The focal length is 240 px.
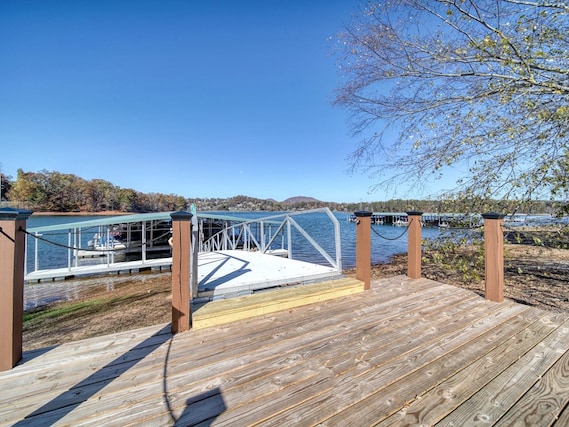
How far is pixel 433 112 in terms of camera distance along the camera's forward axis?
3532 mm

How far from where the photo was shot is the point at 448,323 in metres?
2.60

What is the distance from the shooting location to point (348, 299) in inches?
132

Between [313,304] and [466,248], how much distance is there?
2381 millimetres

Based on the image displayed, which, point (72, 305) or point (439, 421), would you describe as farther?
point (72, 305)

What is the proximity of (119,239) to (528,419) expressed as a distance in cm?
2212

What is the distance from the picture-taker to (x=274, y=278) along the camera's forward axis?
372 cm

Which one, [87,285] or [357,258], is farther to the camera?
[87,285]

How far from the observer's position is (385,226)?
47.6m

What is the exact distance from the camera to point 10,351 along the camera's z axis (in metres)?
1.88

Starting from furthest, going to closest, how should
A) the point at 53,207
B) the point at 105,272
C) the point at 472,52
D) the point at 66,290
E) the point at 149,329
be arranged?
the point at 53,207
the point at 105,272
the point at 66,290
the point at 472,52
the point at 149,329

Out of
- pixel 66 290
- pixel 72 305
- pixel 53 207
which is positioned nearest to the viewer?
pixel 72 305

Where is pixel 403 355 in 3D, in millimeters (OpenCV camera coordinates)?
(987, 1177, 1985)

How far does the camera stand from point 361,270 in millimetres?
3744

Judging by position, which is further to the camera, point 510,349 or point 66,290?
point 66,290

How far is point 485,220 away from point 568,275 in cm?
604

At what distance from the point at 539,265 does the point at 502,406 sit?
10115mm

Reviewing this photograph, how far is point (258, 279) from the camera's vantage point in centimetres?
371

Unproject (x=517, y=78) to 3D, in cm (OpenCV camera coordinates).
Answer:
(240, -139, 245)

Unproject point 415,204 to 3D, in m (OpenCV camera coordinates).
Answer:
(2.08, -0.14, 3.81)

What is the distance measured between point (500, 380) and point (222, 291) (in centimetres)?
280

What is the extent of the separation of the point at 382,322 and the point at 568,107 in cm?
280

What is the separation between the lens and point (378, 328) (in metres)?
2.49
